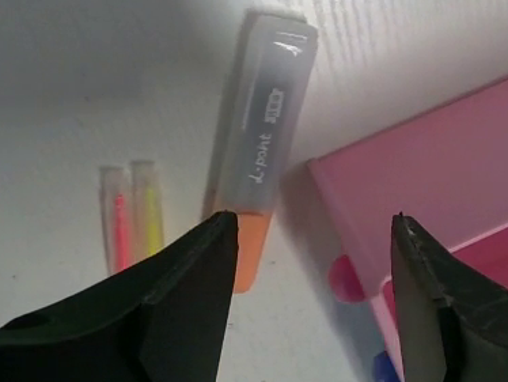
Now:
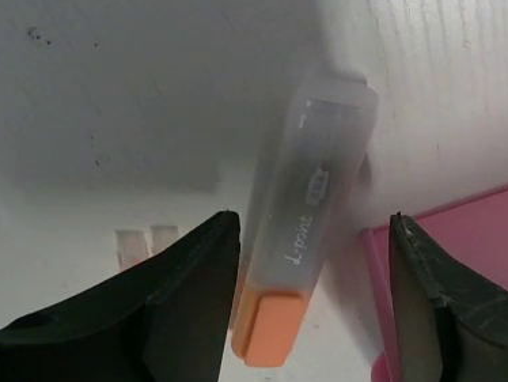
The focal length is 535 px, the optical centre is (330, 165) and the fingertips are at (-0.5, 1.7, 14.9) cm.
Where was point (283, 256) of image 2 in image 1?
[247, 175]
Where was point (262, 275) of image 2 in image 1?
[230, 195]
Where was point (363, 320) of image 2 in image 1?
[313, 252]
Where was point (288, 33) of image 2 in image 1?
out of view
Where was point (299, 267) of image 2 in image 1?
[261, 185]
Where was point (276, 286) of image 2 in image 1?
[241, 208]
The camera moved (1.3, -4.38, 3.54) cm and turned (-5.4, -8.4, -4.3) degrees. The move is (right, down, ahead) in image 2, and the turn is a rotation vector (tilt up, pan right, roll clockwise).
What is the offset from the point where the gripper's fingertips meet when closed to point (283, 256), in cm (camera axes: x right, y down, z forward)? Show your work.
In image 1: (247, 175)
Lens distortion: small
Without the rotation = (247, 175) rotated by (5.4, 8.4, 4.3) degrees = (327, 121)
Disparity in y = 121 - 256 = -135 px
Pixels from centre = 121 - 165 = -44 px
Depth = (focal length * move down - pixels from centre * move ahead) / disparity = (535 * (-4.38) - (-44) * 3.54) / (-135) = (-2343.3 - (-155.76)) / (-135) = -2187.54 / (-135) = 16.2 cm
Right of the camera = (x - centre x) * depth / focal length = (283 - 330) * 16.2 / 535 = -1.4 cm
Down from the camera = (y - centre y) * depth / focal length = (256 - 165) * 16.2 / 535 = 2.8 cm
Offset = (right, down, depth) - fingertips = (-1.4, 2.8, 16.2) - (-0.5, 1.7, 14.9) = (-0.9, 1.1, 1.3) cm
Between the fingers? maybe
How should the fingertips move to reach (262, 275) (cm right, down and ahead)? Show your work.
In image 1: (230, 195)
Lens distortion: small
Without the rotation = (230, 195) rotated by (5.4, 8.4, 4.3) degrees = (310, 140)
Disparity in y = 140 - 275 = -135 px
Pixels from centre = 140 - 165 = -25 px
Depth = (focal length * move down - pixels from centre * move ahead) / disparity = (535 * (-4.38) - (-25) * 3.54) / (-135) = (-2343.3 - (-88.5)) / (-135) = -2254.8 / (-135) = 16.7 cm
Right of the camera = (x - centre x) * depth / focal length = (262 - 330) * 16.7 / 535 = -2.1 cm
Down from the camera = (y - centre y) * depth / focal length = (275 - 165) * 16.7 / 535 = 3.4 cm
Offset = (right, down, depth) - fingertips = (-2.1, 3.4, 16.7) - (-0.5, 1.7, 14.9) = (-1.6, 1.7, 1.8) cm
Between the fingers? no
